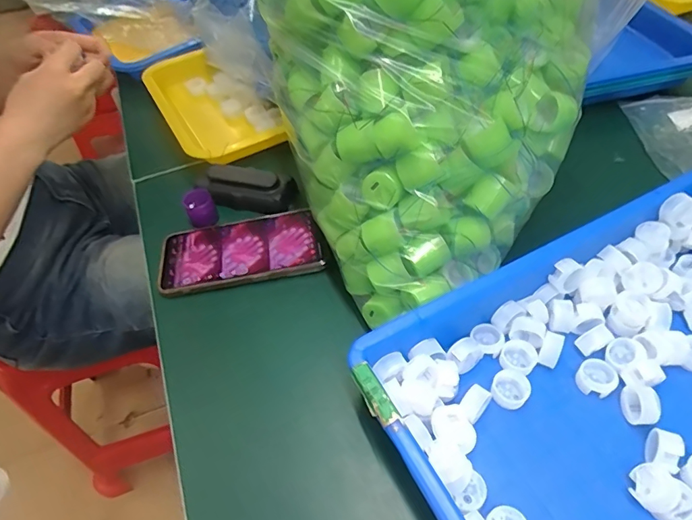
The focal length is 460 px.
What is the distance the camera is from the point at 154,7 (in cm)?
75.3

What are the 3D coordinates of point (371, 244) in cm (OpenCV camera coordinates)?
(2.0, -1.2, 35.8)

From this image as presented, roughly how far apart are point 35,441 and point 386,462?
1.176 meters

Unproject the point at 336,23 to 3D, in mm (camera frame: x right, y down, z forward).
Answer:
(-7, -167, 334)

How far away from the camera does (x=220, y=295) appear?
1.438 ft

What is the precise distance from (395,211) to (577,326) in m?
0.175

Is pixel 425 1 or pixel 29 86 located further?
pixel 29 86

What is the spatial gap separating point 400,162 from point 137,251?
0.481m

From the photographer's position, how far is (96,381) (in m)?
1.154

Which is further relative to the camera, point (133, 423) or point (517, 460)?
point (133, 423)

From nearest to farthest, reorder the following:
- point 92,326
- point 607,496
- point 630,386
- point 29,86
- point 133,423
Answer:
1. point 607,496
2. point 630,386
3. point 29,86
4. point 92,326
5. point 133,423

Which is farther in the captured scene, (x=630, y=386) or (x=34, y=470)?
(x=34, y=470)

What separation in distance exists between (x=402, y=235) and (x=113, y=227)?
54.3 centimetres

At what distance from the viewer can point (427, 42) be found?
0.331 metres

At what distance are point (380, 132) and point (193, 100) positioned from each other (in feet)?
1.388

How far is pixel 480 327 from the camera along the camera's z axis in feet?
1.236

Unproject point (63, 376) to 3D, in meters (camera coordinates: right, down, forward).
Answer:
(-0.436, 0.180, 0.719)

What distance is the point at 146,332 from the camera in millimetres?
675

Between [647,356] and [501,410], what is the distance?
11.6cm

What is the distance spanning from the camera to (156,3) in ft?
2.429

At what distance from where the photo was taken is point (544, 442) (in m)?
0.328

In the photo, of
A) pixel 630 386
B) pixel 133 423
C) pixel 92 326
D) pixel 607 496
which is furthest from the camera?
pixel 133 423

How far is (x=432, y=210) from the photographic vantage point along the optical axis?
13.25 inches
